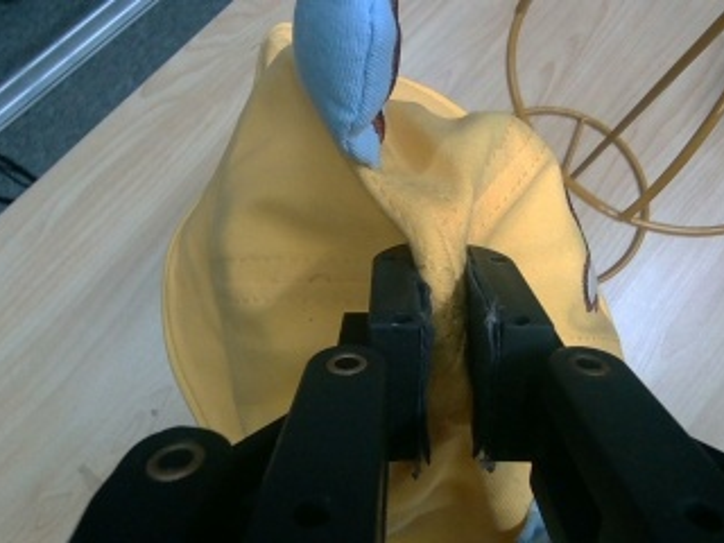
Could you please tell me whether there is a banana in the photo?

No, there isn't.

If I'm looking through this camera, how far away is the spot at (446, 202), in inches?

Approximately 4.1 inches.

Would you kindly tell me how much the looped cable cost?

Sorry, the photo can't show its price.

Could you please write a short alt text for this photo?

A black gripper pinches a yellow fabric item with a blue padded piece above a light wood-grain surface.

